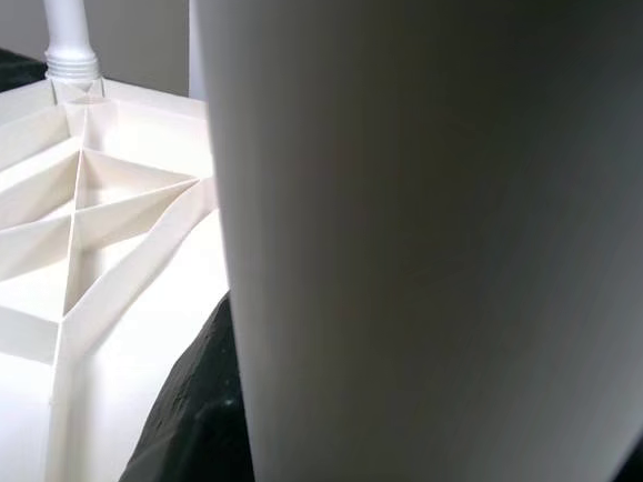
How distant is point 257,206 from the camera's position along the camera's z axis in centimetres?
5.8

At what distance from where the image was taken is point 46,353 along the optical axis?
0.209 m

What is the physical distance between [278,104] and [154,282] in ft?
0.772

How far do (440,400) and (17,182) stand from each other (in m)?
0.336

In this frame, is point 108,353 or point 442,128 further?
point 108,353

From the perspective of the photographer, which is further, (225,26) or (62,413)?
(62,413)

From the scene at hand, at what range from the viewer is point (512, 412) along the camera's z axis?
6.0cm

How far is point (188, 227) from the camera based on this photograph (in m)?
0.312

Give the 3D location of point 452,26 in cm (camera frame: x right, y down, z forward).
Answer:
(1.2, -2.0, 4.1)

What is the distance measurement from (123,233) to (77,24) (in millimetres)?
286

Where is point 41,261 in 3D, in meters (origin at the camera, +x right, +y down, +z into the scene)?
(-0.152, 0.011, 0.252)

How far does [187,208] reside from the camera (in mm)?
313

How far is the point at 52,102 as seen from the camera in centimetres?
43.8

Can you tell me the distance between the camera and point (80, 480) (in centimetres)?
16.7

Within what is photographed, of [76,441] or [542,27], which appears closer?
[542,27]

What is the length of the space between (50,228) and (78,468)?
14.6 centimetres

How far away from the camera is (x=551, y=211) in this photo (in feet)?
0.154

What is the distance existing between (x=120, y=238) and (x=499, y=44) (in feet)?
0.922

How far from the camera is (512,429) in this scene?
6.2cm

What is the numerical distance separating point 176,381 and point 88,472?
13.4 cm

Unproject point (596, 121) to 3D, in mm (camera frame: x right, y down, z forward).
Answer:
(27, -12, 43)
